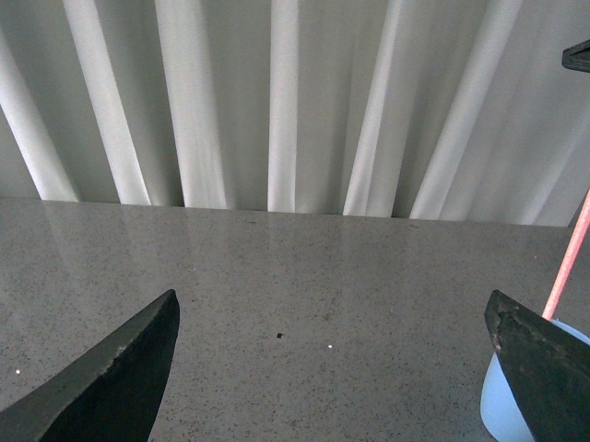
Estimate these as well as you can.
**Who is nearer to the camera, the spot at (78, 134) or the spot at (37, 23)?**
spot at (37, 23)

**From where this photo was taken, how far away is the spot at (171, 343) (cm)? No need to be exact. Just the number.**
9

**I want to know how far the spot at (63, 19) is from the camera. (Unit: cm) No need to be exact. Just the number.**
51

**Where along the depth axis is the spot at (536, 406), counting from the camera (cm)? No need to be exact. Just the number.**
8

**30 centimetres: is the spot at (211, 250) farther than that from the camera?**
yes

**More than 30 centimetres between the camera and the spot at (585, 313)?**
yes

